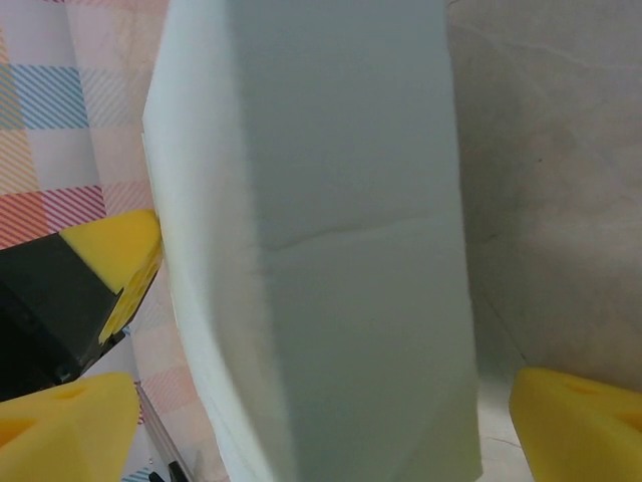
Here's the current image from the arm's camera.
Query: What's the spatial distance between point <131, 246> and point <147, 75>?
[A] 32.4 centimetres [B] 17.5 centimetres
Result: B
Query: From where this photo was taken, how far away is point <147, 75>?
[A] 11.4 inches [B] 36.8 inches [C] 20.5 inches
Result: A
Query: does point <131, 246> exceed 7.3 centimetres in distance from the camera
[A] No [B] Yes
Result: B
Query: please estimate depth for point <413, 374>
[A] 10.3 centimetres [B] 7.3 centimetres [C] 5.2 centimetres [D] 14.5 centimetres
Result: B
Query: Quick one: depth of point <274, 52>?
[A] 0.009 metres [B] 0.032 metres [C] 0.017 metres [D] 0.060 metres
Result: D
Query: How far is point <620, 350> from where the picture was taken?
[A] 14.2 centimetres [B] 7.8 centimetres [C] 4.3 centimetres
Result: B
